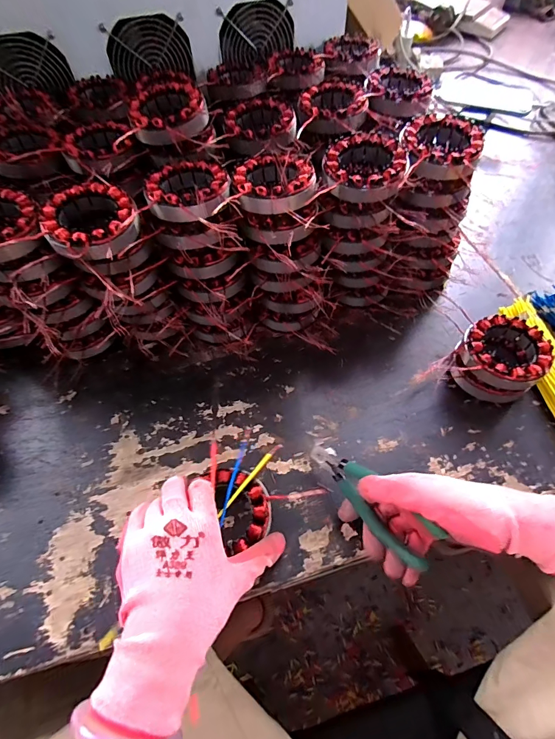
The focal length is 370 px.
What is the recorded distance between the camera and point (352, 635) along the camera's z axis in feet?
2.497

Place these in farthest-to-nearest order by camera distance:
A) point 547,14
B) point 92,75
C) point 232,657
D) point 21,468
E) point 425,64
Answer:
point 547,14 → point 425,64 → point 232,657 → point 92,75 → point 21,468

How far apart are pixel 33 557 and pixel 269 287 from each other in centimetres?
36.8

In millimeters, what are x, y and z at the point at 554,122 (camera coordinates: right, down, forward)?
(586, -523, 776)

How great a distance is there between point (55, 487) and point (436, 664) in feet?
2.625

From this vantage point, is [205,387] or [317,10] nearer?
[205,387]

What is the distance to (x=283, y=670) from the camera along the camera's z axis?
0.731m

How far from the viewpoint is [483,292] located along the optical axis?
0.523 metres

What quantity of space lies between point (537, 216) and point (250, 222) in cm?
51.9

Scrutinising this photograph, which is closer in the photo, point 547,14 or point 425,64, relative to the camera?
point 425,64

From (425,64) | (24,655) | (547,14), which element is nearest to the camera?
(24,655)

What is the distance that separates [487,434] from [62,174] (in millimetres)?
568

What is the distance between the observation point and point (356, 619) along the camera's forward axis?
777mm

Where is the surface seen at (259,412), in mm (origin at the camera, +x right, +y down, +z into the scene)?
(-21, 51, 433)

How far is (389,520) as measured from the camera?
1.111 ft

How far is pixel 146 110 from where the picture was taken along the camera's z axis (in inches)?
16.67

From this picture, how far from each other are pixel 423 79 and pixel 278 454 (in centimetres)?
51.2

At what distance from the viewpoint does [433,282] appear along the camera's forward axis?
0.505m

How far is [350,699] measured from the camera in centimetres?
70.9

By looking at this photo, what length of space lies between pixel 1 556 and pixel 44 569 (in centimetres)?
4.5

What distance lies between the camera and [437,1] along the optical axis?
1.057 m

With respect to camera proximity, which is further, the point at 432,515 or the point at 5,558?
the point at 5,558

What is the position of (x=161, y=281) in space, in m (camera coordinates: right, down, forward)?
(-0.137, -0.104, 0.434)
